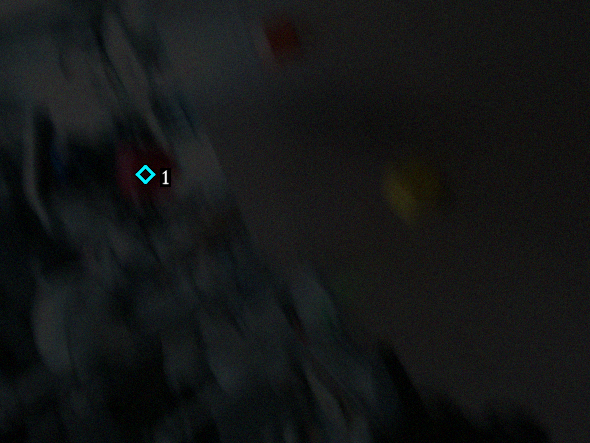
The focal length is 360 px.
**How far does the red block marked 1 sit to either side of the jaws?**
Probably 0.160 meters left.

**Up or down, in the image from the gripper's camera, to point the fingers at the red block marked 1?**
Up from the camera's view.

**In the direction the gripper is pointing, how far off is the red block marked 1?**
0.257 meters along the approach axis.

